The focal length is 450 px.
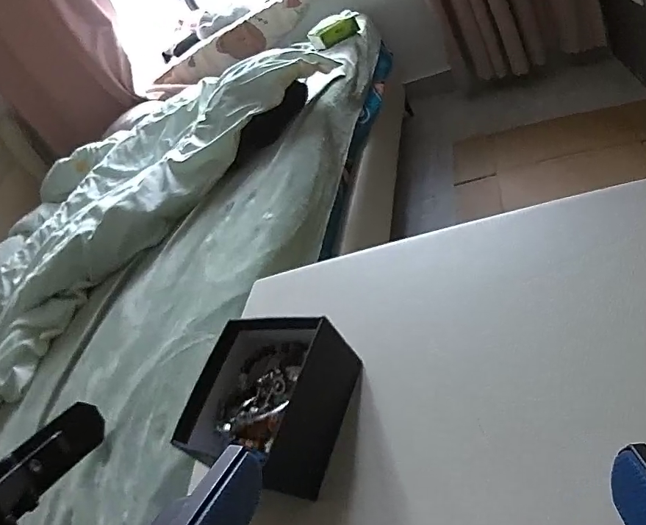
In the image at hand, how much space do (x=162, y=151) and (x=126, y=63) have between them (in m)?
0.84

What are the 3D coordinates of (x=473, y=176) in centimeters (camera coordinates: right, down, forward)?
(40.8, -24.6, 119.9)

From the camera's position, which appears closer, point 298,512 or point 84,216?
point 298,512

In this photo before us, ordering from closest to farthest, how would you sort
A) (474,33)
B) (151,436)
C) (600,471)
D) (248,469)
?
(248,469), (600,471), (151,436), (474,33)

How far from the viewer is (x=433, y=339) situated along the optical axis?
12.51 inches

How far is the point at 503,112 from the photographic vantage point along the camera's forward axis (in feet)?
4.53

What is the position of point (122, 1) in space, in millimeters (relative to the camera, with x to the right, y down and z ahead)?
(-1112, -1342, 1896)

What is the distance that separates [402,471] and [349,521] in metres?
0.05

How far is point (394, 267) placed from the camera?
396 mm

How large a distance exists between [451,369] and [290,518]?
153 mm

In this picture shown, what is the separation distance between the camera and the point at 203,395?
33.4 cm

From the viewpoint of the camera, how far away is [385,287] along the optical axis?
0.39m

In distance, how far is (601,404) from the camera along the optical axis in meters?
0.21

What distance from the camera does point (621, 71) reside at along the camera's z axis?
123.4 cm

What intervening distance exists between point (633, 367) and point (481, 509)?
12.4 cm

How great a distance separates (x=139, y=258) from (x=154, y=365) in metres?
0.35

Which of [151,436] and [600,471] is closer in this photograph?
[600,471]

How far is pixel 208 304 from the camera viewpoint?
530mm

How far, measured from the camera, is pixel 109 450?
449mm

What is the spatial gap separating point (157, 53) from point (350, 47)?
1597mm

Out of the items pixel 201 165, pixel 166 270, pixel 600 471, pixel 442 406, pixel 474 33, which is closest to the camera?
pixel 600 471

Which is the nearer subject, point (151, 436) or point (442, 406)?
point (442, 406)

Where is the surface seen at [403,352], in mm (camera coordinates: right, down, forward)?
(59, 66, 324)
